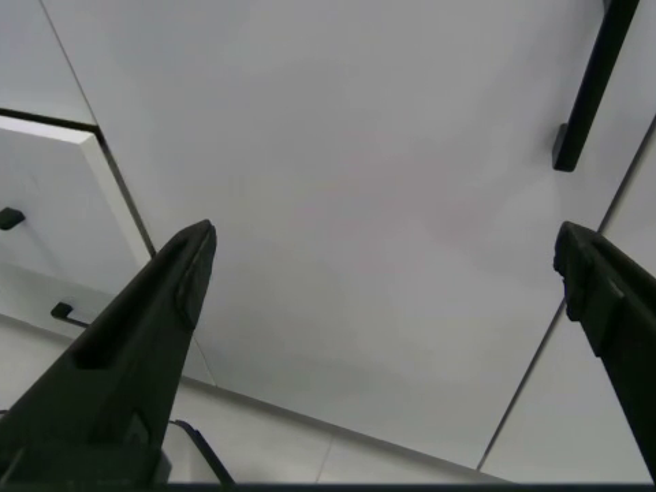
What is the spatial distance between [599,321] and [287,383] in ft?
1.69

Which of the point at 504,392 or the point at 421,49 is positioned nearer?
the point at 421,49

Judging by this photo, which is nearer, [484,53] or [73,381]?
[73,381]

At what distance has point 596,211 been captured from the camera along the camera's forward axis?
265 millimetres

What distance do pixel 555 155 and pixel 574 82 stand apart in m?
0.04

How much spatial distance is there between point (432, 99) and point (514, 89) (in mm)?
45

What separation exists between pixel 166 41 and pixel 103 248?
0.30 m

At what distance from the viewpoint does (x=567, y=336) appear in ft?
1.13

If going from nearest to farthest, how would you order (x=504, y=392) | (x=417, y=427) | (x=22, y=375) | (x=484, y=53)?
(x=484, y=53) < (x=504, y=392) < (x=417, y=427) < (x=22, y=375)

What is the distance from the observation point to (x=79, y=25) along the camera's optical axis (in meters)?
0.31

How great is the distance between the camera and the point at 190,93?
0.32 metres

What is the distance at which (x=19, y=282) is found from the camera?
2.287 feet

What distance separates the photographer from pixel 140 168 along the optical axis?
393 millimetres

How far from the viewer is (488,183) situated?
278mm

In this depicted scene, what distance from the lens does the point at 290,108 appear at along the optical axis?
0.29 m

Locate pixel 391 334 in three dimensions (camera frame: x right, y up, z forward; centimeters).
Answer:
(6.1, -8.5, 42.3)

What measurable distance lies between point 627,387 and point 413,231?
0.797 feet

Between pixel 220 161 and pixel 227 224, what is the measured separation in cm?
6.9

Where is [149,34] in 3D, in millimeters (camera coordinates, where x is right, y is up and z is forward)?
(-114, 136, 292)

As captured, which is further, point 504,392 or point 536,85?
point 504,392

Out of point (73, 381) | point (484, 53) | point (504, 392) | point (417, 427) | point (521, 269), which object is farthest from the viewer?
point (417, 427)

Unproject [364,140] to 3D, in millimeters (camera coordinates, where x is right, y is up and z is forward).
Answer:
(24, 69, 288)

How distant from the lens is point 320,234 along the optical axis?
0.36 meters
